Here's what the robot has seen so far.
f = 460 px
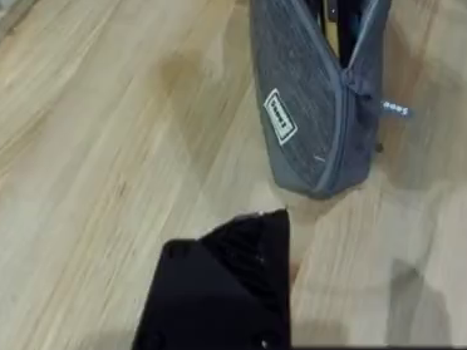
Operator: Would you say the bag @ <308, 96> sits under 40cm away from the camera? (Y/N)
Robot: Y
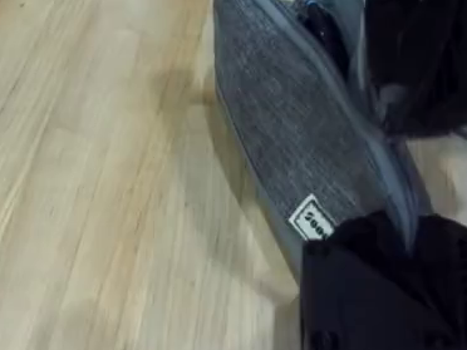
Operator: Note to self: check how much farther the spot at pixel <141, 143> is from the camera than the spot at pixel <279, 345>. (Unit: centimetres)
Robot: 7.6
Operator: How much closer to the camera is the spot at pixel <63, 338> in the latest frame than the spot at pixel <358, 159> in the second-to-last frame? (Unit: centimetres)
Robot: 6.8
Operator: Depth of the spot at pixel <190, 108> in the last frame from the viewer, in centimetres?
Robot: 32.9
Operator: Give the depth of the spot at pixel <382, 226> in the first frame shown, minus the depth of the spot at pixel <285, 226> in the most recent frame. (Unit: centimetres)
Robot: 11.1
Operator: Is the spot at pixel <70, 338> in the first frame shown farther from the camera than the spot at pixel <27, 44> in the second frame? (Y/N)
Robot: N
